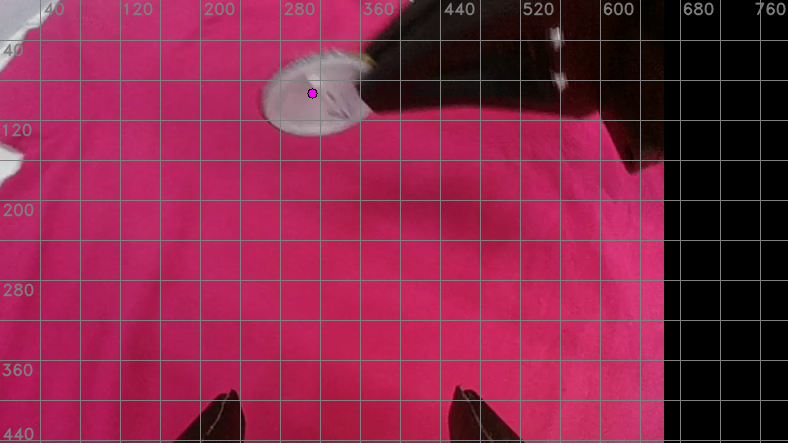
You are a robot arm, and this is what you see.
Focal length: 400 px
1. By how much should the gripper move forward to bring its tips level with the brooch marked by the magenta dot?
0.06m
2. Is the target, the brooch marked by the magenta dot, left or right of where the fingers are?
Left
